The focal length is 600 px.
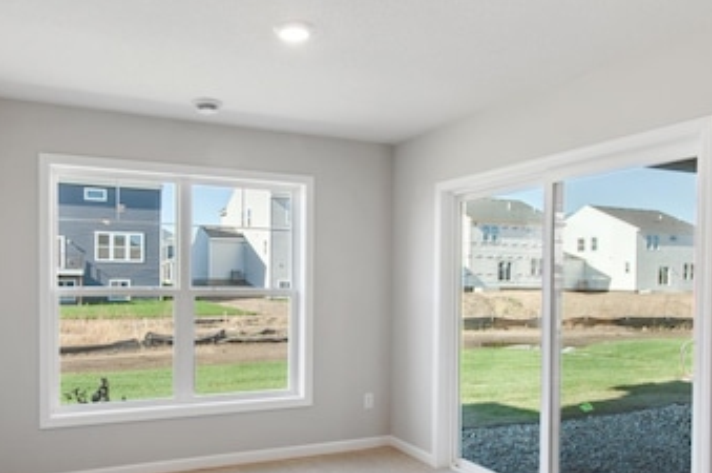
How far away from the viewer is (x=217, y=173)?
425 centimetres

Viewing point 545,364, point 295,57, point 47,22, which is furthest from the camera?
point 545,364

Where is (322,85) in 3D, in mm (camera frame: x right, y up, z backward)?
(-209, 846, -3472)

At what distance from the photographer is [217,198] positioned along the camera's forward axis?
436cm

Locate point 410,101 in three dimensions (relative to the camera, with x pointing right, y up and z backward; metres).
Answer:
(0.31, 0.81, -3.83)

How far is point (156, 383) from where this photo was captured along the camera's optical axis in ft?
13.3

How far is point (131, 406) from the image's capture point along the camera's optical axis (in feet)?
12.9

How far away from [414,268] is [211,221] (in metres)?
1.58

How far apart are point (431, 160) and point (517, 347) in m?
1.49

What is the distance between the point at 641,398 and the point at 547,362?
1.82 feet

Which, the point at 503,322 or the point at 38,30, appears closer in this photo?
the point at 38,30

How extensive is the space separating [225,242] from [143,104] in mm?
1157

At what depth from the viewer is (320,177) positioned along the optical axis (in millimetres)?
4647

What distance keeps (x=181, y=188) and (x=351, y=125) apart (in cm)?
129

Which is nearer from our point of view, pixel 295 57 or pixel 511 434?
pixel 295 57

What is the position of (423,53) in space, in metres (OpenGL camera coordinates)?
(0.31, 0.88, -3.05)

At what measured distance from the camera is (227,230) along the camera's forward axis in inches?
173

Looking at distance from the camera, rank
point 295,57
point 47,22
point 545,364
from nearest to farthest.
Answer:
point 47,22 < point 295,57 < point 545,364

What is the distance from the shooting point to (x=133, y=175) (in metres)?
4.04

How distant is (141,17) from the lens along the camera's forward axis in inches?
99.9

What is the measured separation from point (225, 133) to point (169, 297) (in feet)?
4.07

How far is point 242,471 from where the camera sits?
3987 mm

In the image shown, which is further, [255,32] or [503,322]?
[503,322]
